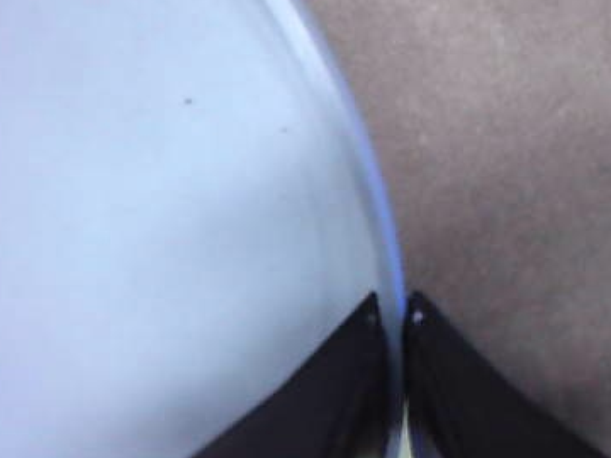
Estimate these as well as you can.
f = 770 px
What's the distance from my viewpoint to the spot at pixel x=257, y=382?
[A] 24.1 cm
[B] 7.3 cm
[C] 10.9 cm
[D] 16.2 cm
D

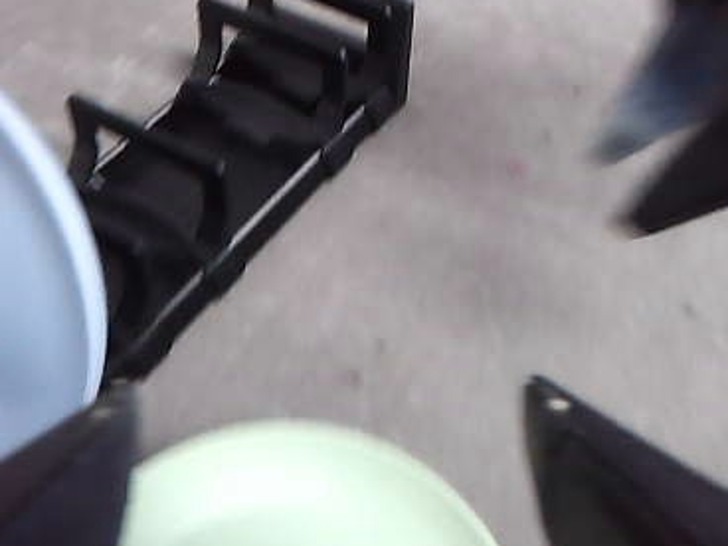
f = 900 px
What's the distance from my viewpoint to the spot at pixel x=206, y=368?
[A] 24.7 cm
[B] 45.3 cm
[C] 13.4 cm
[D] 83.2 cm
B

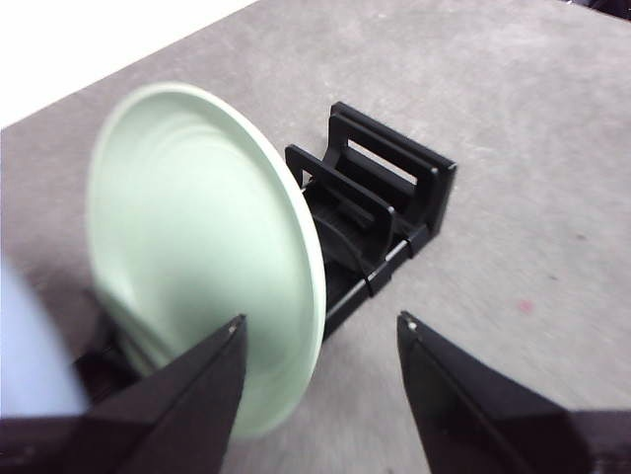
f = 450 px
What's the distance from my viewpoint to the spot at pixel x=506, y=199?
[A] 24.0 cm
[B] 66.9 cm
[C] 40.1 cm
C

